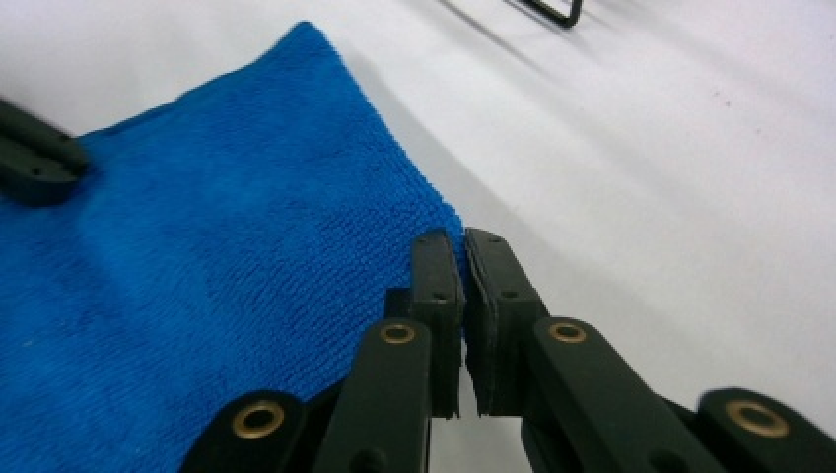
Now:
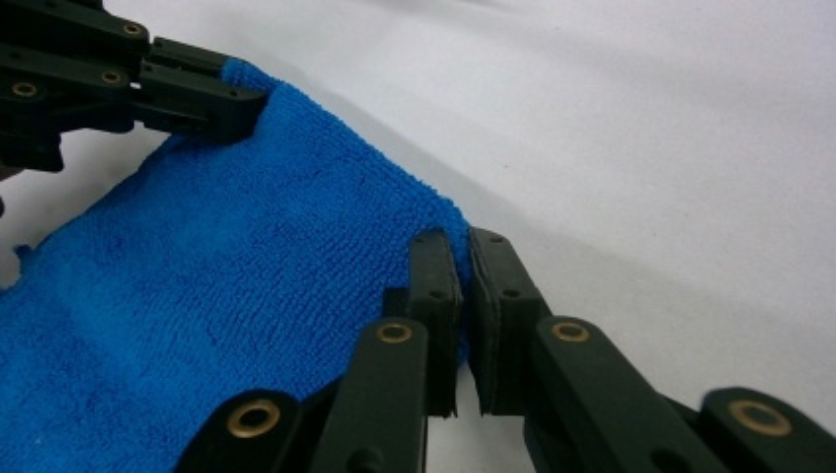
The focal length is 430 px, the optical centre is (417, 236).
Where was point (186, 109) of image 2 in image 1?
moved
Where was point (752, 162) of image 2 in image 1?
[695, 263]
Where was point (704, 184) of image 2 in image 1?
[660, 269]
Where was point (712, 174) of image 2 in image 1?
[667, 263]
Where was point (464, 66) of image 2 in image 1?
[500, 111]
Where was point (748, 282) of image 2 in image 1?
[670, 349]
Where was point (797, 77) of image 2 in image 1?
[740, 211]
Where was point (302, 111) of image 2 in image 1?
[354, 103]
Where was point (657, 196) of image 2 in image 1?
[625, 267]
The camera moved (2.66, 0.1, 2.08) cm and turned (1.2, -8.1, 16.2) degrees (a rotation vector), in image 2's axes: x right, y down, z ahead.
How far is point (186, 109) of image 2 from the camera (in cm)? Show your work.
Same point in image 1: it moved, so can't triangulate
Depth by eye: about 14.9 cm
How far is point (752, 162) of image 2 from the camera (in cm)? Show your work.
Same point in image 1: (695, 263)
Lens distortion: small
With the camera's turn undone = (695, 263) rotated by (-1.2, 8.1, -16.2) degrees = (787, 179)
Parallax in x = 787 - 752 = 35 px
Pixels from centre = 787 - 417 = 370 px
Depth = (focal length * move right - pixels from centre * move ahead) / parallax = (430 * 2.66 - 370 * 2.08) / 35 = (1143.8 - 769.6) / 35 = 374.2 / 35 = 10.7 cm
